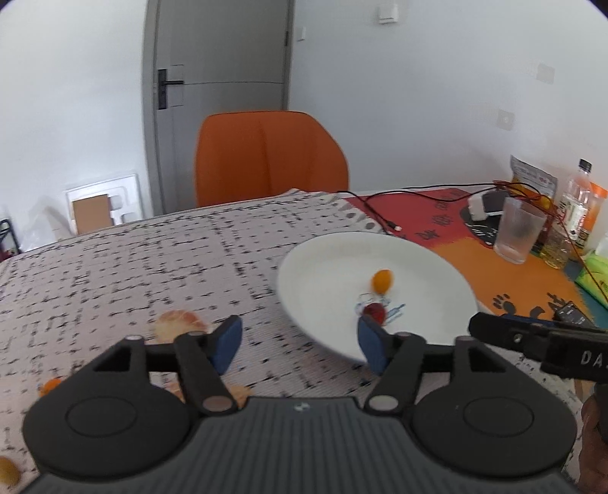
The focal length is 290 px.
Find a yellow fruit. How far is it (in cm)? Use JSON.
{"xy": [383, 278], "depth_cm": 28.9}
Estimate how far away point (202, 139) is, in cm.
63.5
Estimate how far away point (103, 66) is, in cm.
97.8
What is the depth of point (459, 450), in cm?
4.0
